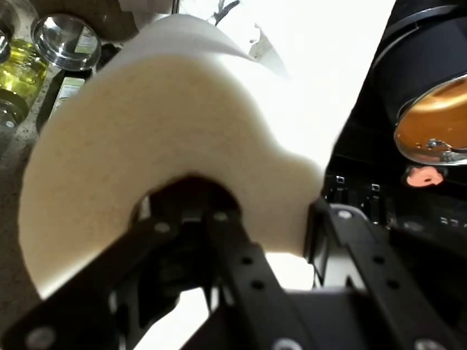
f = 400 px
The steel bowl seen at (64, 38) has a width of 12.8 cm.
